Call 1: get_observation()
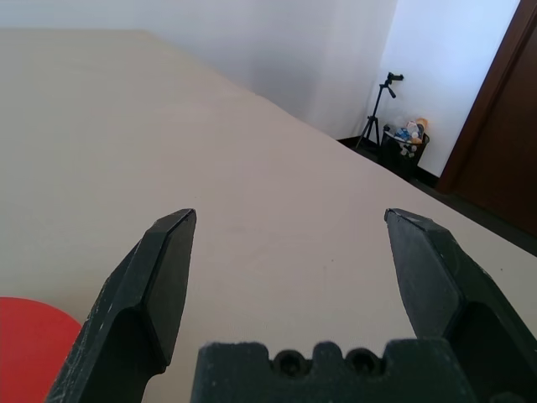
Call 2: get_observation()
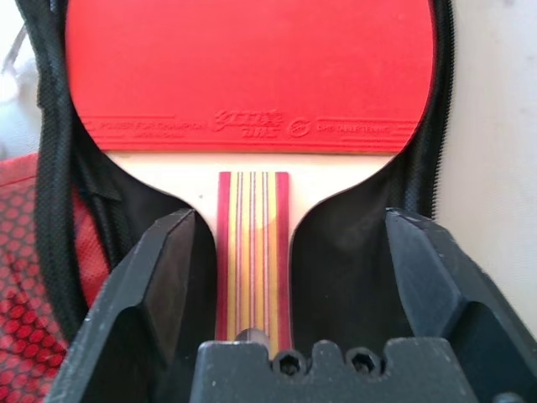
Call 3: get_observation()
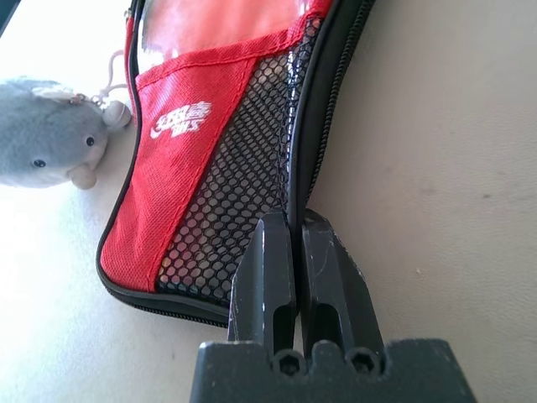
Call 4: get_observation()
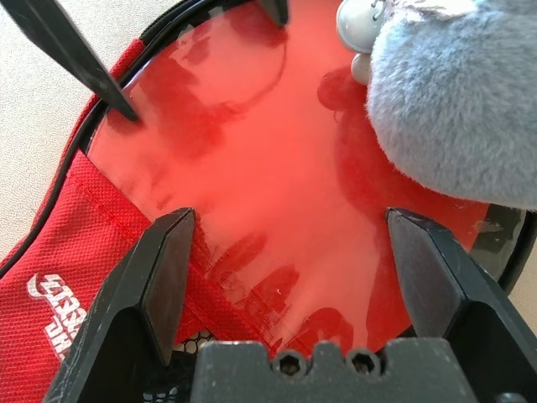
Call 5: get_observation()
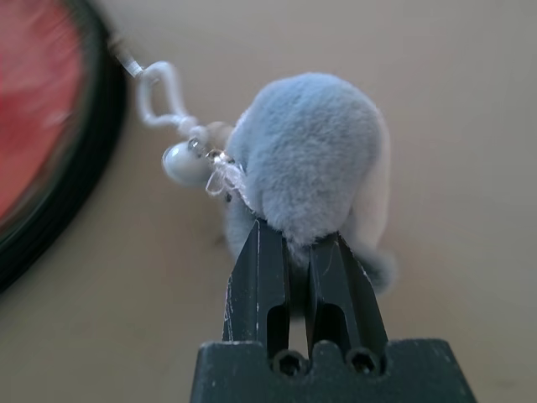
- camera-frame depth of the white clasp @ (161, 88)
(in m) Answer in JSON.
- {"value_m": 0.160}
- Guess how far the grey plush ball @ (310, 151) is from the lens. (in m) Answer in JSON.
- {"value_m": 0.099}
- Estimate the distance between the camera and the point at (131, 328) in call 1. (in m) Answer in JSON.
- {"value_m": 0.072}
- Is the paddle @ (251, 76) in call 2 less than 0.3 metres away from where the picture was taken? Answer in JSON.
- {"value": true}
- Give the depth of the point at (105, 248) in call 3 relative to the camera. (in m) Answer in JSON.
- {"value_m": 0.153}
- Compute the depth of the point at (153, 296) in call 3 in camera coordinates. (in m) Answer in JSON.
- {"value_m": 0.128}
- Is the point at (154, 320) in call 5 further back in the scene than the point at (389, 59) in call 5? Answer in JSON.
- {"value": false}
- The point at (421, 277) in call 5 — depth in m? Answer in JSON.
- {"value_m": 0.143}
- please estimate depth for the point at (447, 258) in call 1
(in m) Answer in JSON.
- {"value_m": 0.088}
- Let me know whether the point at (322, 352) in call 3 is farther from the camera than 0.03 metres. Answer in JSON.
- {"value": true}
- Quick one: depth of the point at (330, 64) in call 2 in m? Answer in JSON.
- {"value_m": 0.129}
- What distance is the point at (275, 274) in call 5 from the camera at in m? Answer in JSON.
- {"value_m": 0.083}
